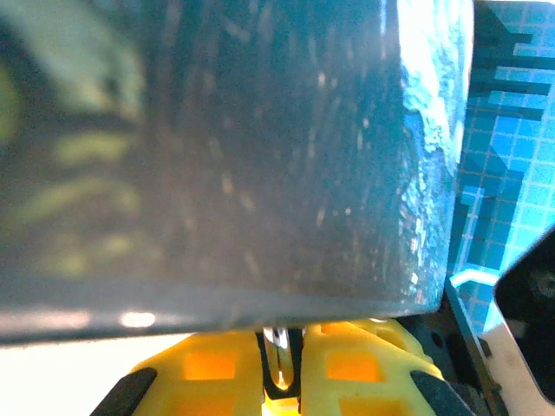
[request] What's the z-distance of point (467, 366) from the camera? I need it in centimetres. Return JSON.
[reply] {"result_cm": 12.0}
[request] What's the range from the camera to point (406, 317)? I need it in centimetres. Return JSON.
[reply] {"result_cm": 12.7}
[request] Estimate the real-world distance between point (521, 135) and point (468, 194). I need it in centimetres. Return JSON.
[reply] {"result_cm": 13.0}
